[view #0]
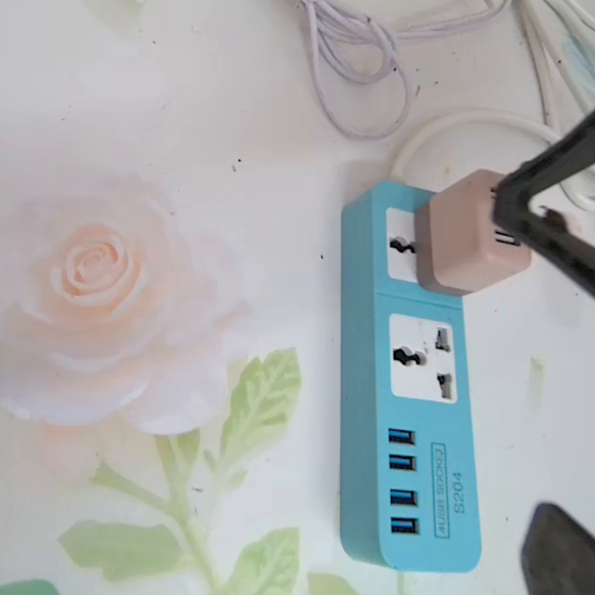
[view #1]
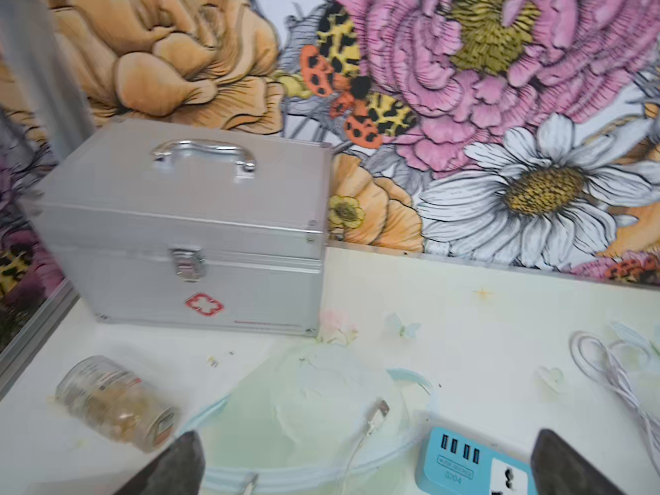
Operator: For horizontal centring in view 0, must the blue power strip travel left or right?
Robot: left
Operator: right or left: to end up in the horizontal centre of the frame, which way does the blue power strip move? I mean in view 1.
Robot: left
